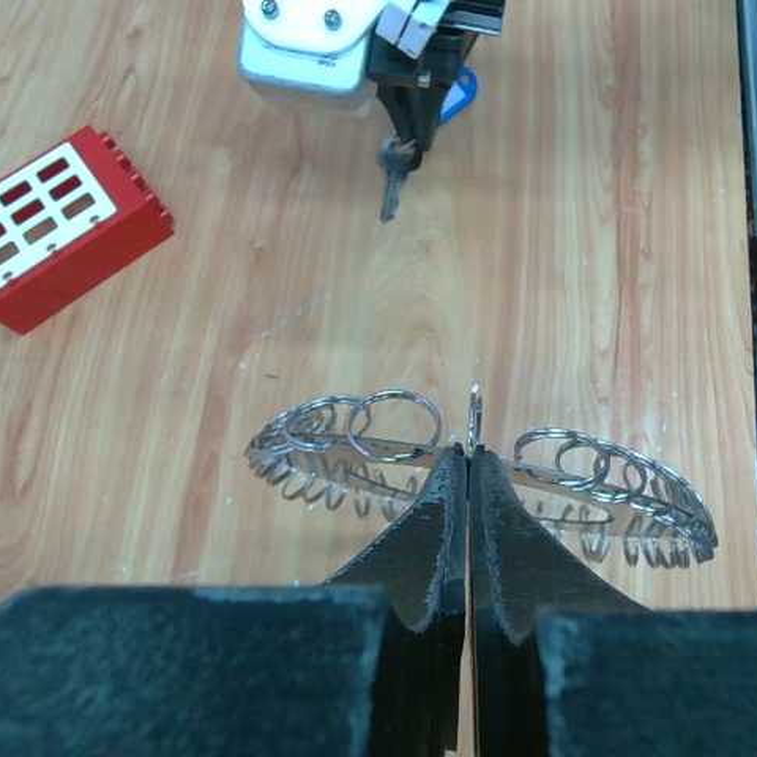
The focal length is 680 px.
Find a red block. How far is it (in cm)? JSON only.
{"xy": [71, 216], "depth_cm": 34.0}
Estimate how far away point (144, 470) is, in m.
0.332
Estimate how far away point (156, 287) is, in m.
0.363
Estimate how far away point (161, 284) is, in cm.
36.3
